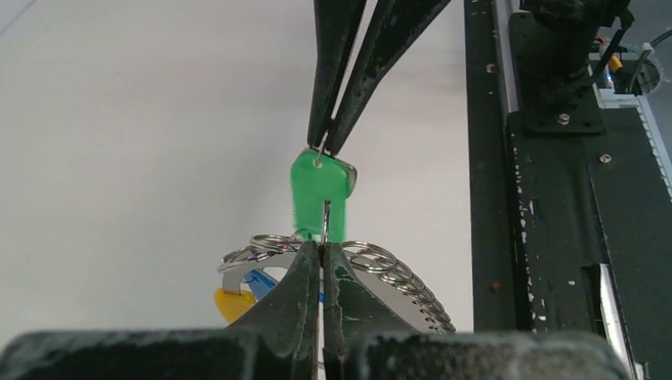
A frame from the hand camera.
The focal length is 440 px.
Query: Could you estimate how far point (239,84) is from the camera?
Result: roughly 53.2 cm
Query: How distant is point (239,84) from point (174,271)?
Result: roughly 25.0 cm
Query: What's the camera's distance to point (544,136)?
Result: roughly 41.8 cm
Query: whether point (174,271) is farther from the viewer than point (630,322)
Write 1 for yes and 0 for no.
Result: 1
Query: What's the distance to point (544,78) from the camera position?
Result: roughly 45.1 cm
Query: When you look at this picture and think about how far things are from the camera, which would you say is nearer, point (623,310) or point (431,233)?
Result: point (623,310)
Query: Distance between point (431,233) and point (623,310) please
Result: roughly 14.6 cm
